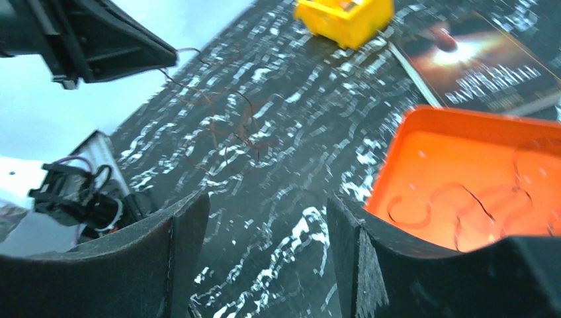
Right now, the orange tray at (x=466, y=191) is 29.4 centimeters from the gripper tips.
